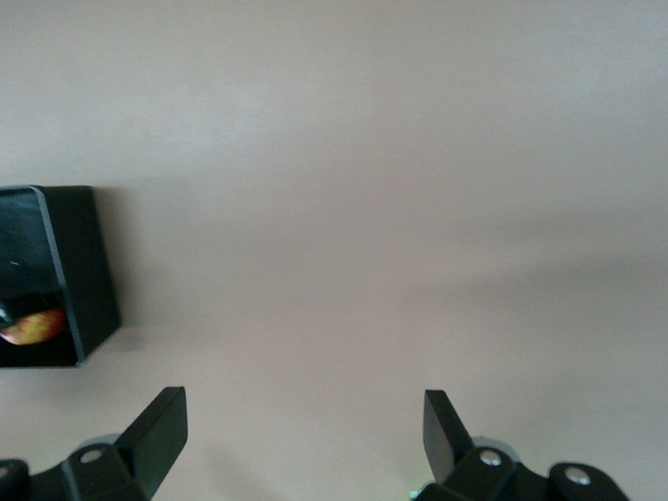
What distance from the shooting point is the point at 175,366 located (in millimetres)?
635

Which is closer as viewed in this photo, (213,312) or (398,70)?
(398,70)

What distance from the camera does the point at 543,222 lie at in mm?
527

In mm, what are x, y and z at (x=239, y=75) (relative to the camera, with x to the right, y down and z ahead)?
(-125, -228, 518)

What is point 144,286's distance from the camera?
0.606m

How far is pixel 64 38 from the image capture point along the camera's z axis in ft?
1.731

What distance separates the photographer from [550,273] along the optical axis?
1.779 feet

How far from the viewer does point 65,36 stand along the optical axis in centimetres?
52.7

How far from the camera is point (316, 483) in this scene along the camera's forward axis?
0.664 meters

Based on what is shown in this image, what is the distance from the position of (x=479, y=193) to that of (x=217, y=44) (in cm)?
38.8

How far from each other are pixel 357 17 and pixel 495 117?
209 millimetres

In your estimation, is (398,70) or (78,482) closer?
(78,482)

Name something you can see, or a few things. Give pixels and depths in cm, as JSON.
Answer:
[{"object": "box", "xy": [89, 266], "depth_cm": 55.3}]

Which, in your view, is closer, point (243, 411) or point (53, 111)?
point (53, 111)

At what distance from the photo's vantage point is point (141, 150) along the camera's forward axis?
555 mm

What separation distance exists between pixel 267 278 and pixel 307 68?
11.29 inches

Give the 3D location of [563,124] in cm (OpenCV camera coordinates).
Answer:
(28.0, -15.8, 49.5)

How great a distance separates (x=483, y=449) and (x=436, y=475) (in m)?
0.029
